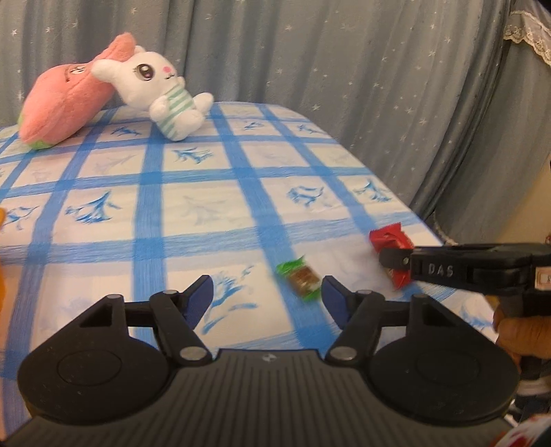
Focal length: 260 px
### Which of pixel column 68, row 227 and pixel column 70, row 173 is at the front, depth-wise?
Pixel column 68, row 227

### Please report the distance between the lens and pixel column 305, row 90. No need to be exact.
67 cm

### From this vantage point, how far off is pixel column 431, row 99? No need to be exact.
75 cm

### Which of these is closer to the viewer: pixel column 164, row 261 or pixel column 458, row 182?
Pixel column 164, row 261

